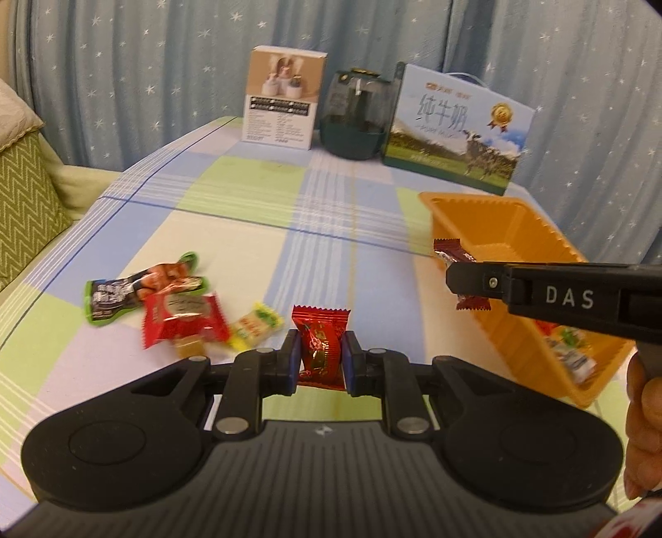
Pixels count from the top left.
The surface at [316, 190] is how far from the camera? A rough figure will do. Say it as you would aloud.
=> seventeen inches
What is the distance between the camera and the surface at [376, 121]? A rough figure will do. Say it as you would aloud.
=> twenty-one inches
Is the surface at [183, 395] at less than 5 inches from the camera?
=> yes
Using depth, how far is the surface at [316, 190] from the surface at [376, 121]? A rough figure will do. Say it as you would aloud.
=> eight inches
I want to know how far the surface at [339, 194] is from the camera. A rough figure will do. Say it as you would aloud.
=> seventeen inches
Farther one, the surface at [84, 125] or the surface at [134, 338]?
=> the surface at [84, 125]
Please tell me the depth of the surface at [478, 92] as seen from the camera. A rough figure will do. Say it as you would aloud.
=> eighteen inches
